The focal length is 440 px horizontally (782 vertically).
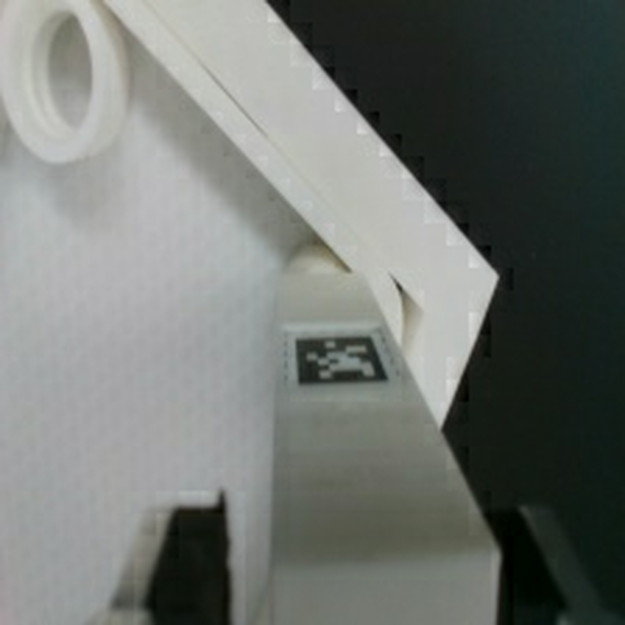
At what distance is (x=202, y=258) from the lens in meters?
0.18

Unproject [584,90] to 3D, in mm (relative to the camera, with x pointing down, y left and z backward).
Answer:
(-50, -109, -180)

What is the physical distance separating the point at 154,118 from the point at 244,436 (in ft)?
0.26

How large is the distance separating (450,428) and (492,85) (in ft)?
0.27

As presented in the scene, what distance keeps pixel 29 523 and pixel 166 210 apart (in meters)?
0.10

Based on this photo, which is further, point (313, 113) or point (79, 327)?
point (79, 327)

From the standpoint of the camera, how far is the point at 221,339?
0.592ft

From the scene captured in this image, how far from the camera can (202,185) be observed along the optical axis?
17.2 cm

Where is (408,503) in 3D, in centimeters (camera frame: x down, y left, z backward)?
(1.8, -1.5, -7.0)

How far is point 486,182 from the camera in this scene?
182 millimetres

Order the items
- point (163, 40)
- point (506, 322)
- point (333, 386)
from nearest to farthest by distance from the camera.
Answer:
point (333, 386), point (163, 40), point (506, 322)

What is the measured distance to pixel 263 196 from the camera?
17.3 cm

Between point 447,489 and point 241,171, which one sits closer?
point 447,489

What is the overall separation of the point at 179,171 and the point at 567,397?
175 mm

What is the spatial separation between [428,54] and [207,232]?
95 mm

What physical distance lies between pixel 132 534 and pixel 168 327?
5.4 cm

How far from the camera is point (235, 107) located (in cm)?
14.4

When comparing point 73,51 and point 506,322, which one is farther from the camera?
point 506,322

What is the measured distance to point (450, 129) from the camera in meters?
0.18

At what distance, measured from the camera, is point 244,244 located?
0.18 meters

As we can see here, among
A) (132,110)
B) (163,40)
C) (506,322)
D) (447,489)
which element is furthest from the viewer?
(506,322)

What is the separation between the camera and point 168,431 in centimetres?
18.4

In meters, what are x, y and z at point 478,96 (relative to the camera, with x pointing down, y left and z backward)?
(-0.048, -0.065, -0.177)
